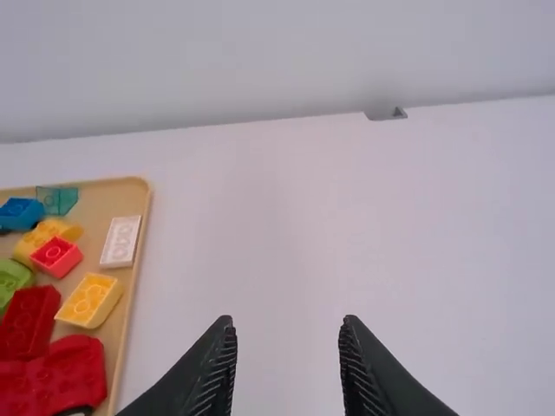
Looking at this photo, what's the depth of the yellow block located at column 89, row 300?
1. 60.6 cm
2. 29.8 cm
-> 2
Of the point at column 282, row 154 and the point at column 42, row 384, is the latter farther from the camera?
1. Yes
2. No
-> 2
Distance of the white block located at column 120, row 242 from the lens?
1. 55.7 cm
2. 36.2 cm
-> 2
Is it more than 15 cm from the camera to the dark red block located at column 30, row 321?
1. Yes
2. No
-> 1
